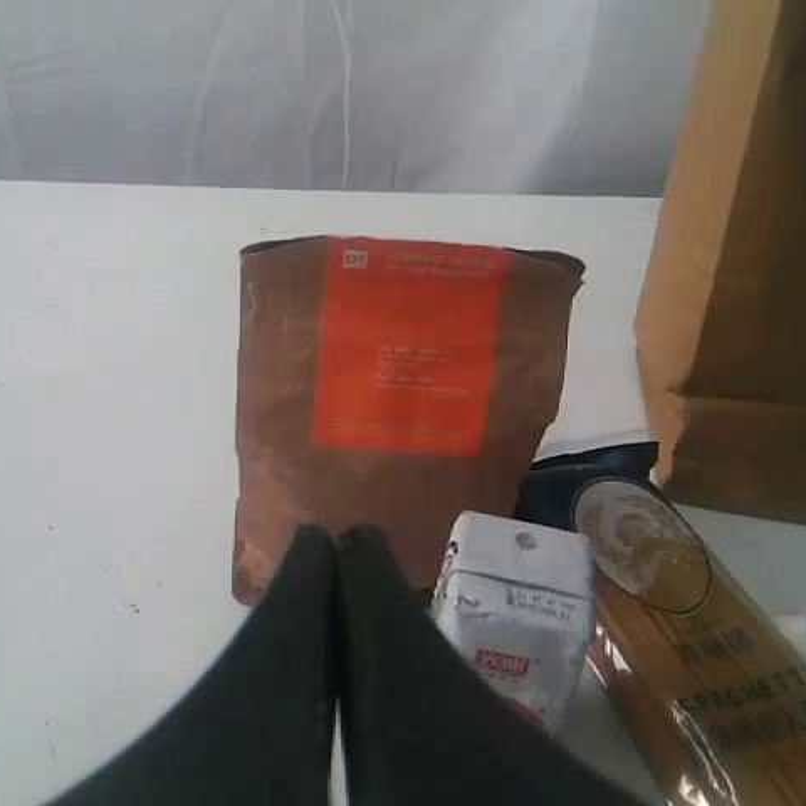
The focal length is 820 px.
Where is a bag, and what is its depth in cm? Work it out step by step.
Position in the image: (400, 361)
Edges: (238, 417), (545, 428)
Span in the image = sqrt((545 - 238)^2 + (428 - 417)^2) = 307 px
Actual span ≈ 11.8 cm
Depth = focal length * actual span / span in the image = 820 * 11.8 / 307 = 31.5 cm
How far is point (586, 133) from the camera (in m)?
0.77
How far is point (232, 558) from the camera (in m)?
0.38
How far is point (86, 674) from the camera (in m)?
0.34
